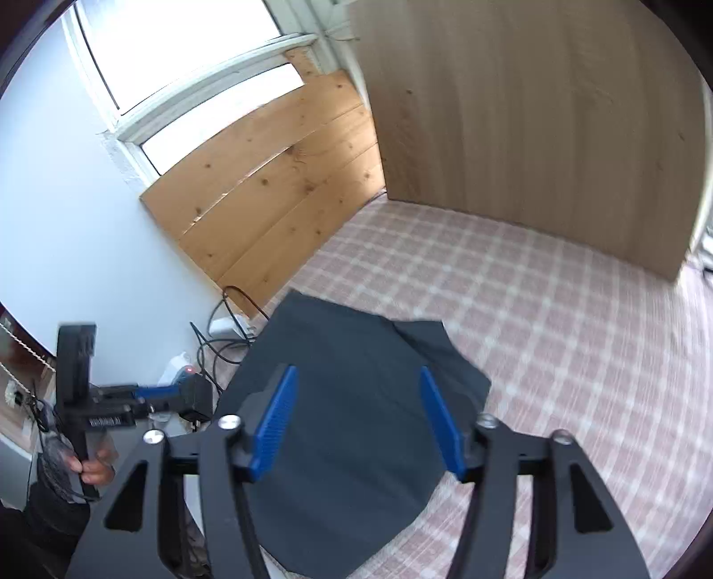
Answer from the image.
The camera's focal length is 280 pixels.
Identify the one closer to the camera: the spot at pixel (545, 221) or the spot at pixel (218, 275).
the spot at pixel (545, 221)

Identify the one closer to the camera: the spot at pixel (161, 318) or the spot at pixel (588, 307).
the spot at pixel (588, 307)

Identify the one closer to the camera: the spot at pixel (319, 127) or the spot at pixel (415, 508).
the spot at pixel (415, 508)

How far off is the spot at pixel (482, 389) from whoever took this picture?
approximately 22.7 centimetres

